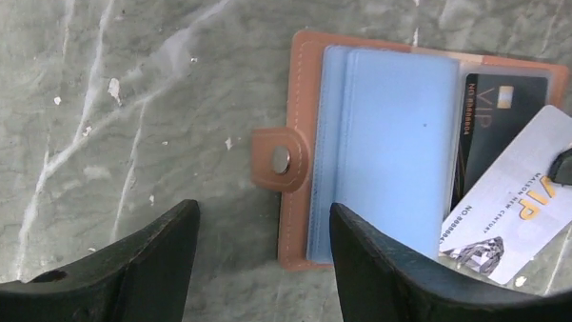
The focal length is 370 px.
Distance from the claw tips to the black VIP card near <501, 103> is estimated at 0.13 m.
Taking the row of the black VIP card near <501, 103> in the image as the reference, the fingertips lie below it.
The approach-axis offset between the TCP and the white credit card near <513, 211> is 0.02 m.
